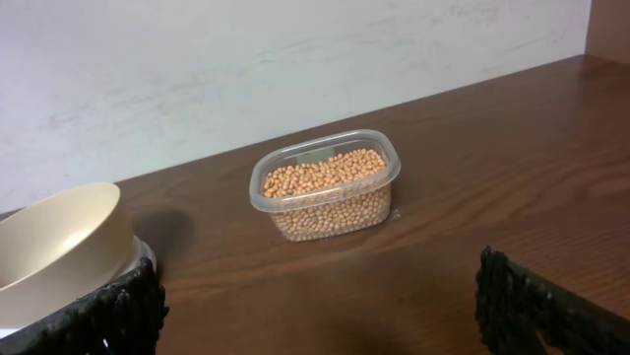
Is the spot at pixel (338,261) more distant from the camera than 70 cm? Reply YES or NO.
NO.

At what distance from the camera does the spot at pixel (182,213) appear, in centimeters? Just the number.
48.1

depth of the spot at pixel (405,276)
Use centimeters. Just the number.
28.5

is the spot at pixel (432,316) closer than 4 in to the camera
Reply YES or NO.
NO.

